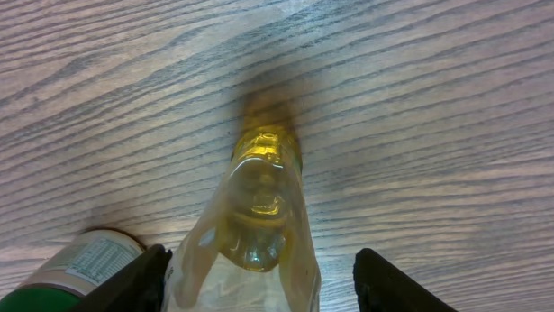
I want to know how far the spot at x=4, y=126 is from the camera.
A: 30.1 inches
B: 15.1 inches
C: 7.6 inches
C
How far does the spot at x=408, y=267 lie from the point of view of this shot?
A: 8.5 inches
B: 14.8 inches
A
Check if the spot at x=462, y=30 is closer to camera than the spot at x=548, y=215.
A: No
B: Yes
B
